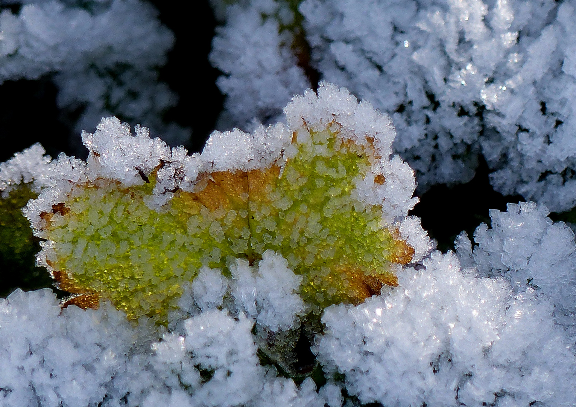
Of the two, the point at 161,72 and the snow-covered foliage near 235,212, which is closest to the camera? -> snow-covered foliage near 235,212
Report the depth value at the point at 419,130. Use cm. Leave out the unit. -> 9.7
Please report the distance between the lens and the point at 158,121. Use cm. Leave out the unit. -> 10.5
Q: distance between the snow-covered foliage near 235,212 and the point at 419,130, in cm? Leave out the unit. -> 3.0
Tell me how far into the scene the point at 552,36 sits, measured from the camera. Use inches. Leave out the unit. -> 3.6
